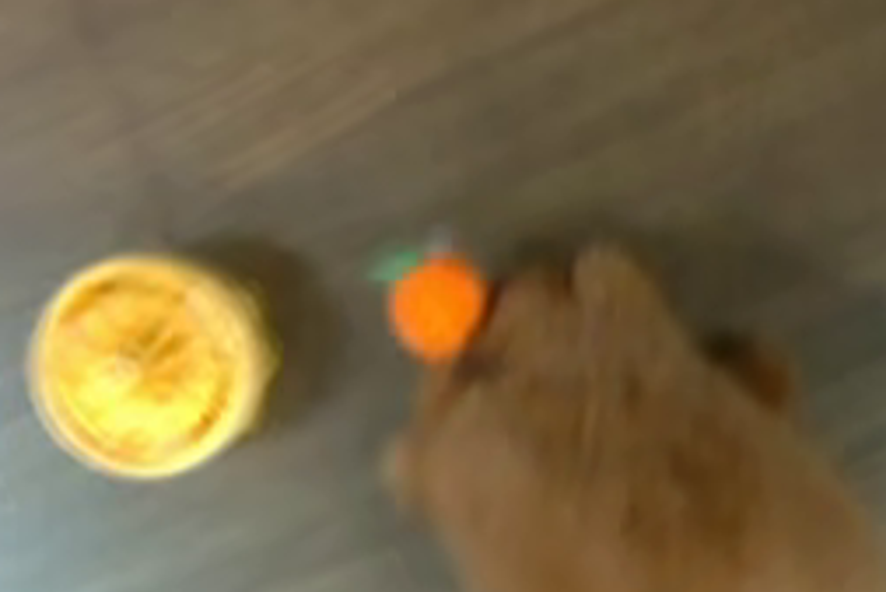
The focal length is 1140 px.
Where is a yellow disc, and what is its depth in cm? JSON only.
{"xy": [148, 352], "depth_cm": 26.4}
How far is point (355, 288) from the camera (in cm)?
28.7
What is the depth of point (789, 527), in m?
0.230
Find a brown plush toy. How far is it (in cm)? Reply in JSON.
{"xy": [656, 530], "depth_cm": 21.2}
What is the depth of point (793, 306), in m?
0.286
